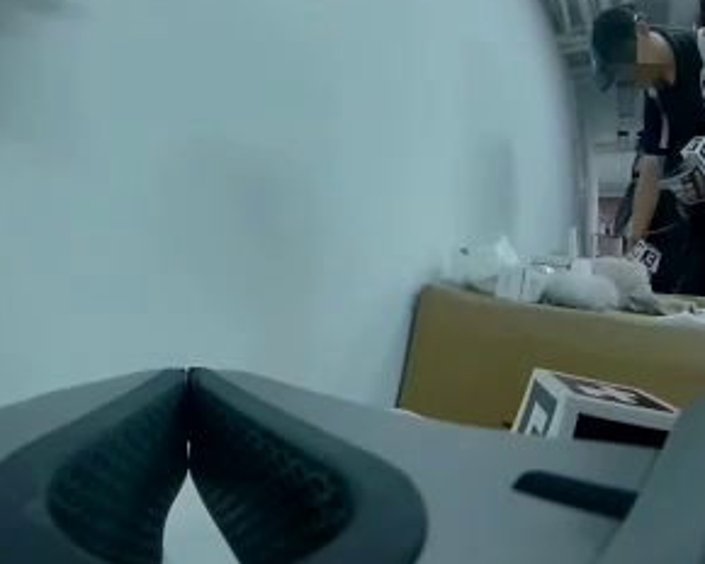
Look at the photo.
So how far is the point at <71, 49> from the point at <35, 156>?
[1] 25.5 centimetres [2] 12.0 centimetres [3] 54.2 centimetres
2
So how far is the point at <341, 222> from the point at <297, 285>?
[1] 20.9 centimetres [2] 12.8 centimetres
2
So how far is the point at <416, 334> from the point at <380, 32>?
[1] 29.5 centimetres [2] 61.4 centimetres
2
